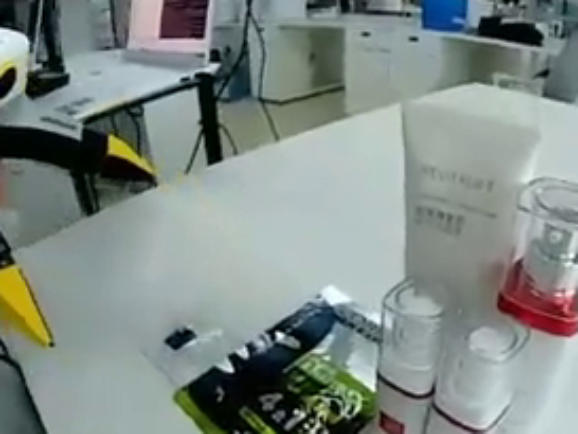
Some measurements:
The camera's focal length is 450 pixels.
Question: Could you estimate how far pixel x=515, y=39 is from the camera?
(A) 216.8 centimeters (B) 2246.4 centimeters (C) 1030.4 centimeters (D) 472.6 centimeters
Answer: (A)

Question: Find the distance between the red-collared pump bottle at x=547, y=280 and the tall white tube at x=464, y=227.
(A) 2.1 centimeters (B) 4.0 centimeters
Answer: (B)

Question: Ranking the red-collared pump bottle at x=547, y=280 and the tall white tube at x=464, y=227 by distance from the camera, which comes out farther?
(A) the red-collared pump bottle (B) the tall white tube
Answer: (B)

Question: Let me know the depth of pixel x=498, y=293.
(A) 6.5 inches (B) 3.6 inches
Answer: (A)

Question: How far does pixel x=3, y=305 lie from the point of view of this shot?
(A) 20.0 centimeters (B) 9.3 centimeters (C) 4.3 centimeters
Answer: (A)

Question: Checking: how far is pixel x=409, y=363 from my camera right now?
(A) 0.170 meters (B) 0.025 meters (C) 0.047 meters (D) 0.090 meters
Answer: (A)

